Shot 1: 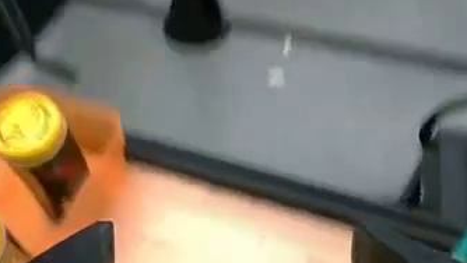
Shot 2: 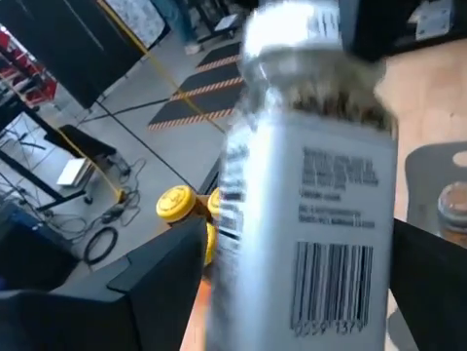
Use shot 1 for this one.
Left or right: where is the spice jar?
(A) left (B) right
A
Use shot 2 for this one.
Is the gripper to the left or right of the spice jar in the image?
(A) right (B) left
B
